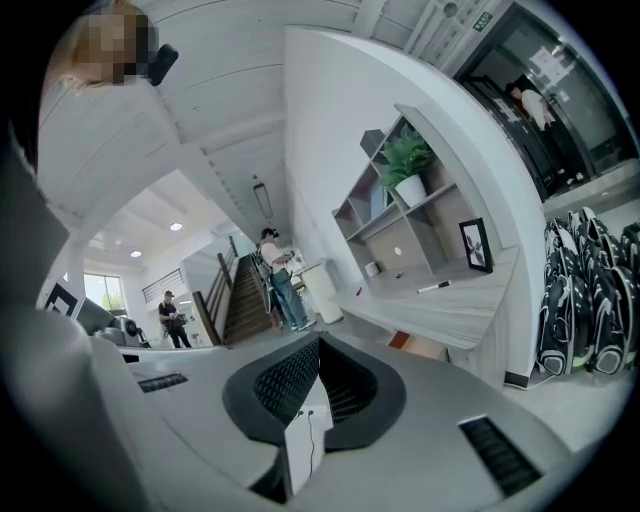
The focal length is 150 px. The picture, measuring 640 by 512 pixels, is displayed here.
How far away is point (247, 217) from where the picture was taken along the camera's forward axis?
356.1 cm

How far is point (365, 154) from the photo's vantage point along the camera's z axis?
0.757m

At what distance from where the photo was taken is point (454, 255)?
0.517 metres

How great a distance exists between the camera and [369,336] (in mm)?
1021

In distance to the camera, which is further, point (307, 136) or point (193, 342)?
point (193, 342)

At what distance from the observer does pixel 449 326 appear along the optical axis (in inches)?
9.07

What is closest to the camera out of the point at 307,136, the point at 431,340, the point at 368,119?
the point at 431,340

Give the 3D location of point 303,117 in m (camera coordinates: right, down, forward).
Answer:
(-0.147, -1.292, 1.115)

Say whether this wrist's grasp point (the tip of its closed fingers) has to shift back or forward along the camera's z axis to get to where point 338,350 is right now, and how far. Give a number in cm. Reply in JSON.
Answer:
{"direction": "back", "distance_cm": 2.3}

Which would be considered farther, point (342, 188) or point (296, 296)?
point (296, 296)

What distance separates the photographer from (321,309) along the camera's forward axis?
1786 mm

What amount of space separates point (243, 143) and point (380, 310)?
243.4 cm

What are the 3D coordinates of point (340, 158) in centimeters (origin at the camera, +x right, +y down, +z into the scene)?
(15.6, -70.8, 98.4)

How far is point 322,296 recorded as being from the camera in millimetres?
1778

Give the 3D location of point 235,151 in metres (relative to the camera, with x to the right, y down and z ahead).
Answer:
(-1.182, -1.469, 1.719)

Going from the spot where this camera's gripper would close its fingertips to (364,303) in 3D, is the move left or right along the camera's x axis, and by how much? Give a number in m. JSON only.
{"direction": "right", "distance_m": 0.204}

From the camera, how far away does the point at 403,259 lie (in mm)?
841

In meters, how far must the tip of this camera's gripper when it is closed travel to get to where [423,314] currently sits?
0.360

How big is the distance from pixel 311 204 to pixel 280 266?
97.4cm

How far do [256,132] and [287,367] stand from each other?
2.415 meters

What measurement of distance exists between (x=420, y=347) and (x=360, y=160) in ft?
3.205

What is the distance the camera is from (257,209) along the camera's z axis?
342.4 centimetres

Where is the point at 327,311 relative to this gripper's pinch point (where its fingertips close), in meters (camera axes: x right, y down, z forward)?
(0.107, 0.624, 1.638)

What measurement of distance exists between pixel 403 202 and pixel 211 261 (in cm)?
490.2

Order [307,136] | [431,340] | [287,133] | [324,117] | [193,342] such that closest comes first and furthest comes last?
[431,340]
[324,117]
[307,136]
[287,133]
[193,342]

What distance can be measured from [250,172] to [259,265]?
1.604 m

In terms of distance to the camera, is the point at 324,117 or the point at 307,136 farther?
the point at 307,136
